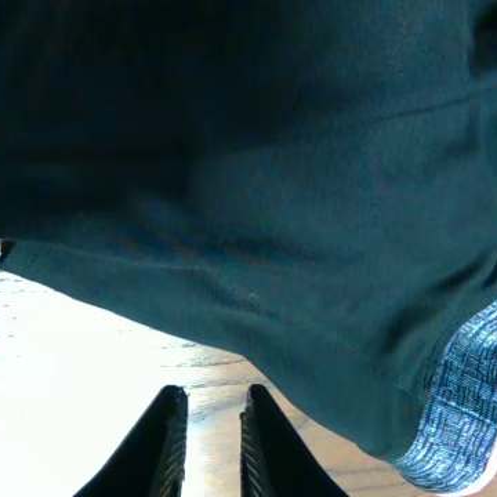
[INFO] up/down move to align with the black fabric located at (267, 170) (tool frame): Up: 3 cm
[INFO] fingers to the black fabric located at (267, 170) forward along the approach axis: 8 cm
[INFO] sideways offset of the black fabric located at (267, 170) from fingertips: Right: 2 cm
